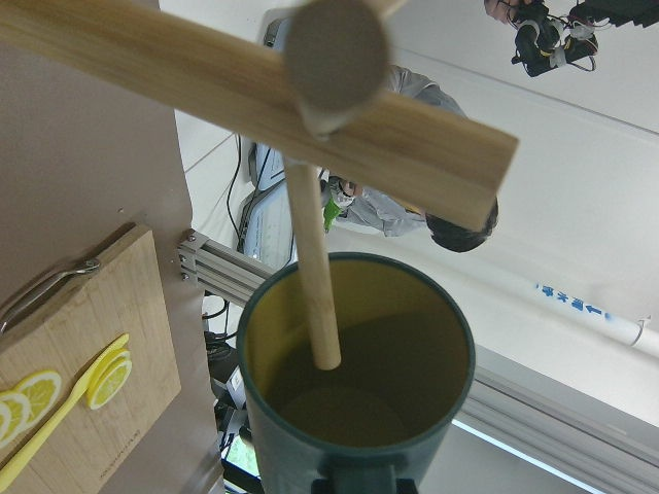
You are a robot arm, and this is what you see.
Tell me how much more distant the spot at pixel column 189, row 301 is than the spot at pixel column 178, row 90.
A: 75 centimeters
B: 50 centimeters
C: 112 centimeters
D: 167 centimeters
B
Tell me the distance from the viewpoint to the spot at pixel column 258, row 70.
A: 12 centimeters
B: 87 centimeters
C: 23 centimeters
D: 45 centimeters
A
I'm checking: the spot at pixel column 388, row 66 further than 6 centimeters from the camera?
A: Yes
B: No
A
